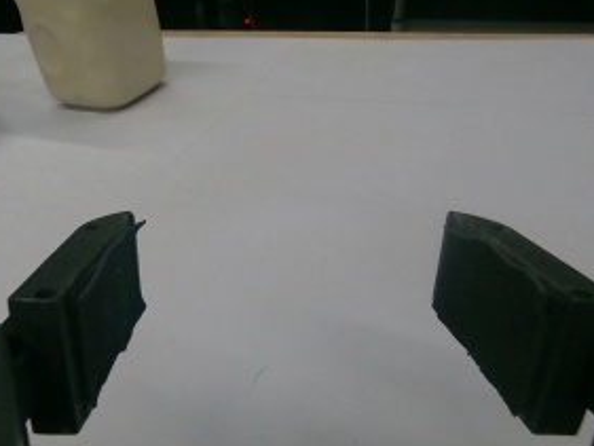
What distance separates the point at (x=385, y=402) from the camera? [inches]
5.7 in, roughly.

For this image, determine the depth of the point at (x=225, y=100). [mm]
About 349 mm.

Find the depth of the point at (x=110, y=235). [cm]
The camera is 8.4 cm from the point at (x=110, y=235).

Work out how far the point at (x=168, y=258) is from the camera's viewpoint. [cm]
The depth is 20.3 cm.

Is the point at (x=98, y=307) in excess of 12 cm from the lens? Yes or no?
No.

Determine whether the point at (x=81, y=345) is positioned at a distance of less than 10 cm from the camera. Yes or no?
Yes.

